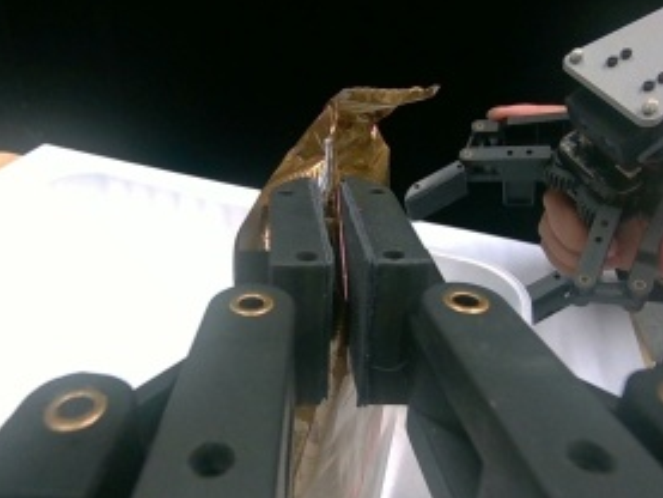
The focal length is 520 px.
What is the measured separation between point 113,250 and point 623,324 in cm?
33.1

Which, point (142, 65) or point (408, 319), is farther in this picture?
point (142, 65)

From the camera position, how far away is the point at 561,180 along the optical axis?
297mm

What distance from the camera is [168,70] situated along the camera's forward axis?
1.151 meters

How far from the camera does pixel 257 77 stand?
42.96 inches

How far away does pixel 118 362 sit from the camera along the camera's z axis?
277 mm

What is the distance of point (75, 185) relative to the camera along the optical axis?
0.864 ft

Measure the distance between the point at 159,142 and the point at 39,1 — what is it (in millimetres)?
424

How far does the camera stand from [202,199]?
25.8 cm

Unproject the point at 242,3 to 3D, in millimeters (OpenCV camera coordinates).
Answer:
(-181, -497, 1029)

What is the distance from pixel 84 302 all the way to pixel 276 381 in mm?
278

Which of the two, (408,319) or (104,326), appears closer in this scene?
(408,319)

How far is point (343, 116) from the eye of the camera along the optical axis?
0.444 feet

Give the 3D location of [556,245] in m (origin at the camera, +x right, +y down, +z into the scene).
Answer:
(0.131, -0.002, 0.316)

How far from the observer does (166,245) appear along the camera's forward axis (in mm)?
272

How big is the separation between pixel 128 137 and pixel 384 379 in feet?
4.362

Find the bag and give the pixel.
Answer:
[353,132]

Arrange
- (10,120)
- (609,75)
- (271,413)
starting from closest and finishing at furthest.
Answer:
(271,413) → (609,75) → (10,120)
